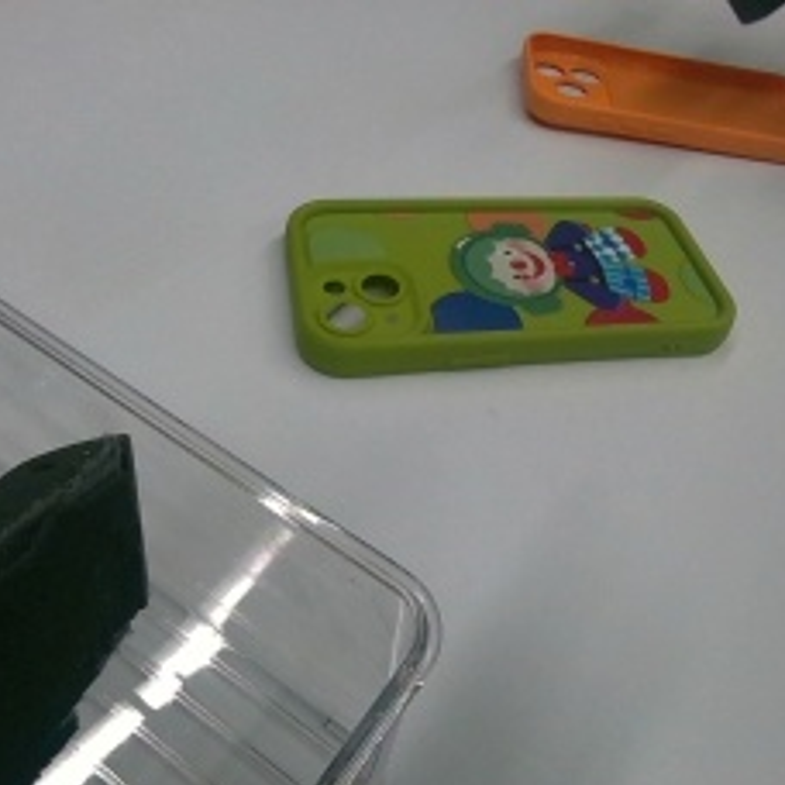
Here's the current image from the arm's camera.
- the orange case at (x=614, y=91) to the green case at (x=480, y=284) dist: 7.3 inches
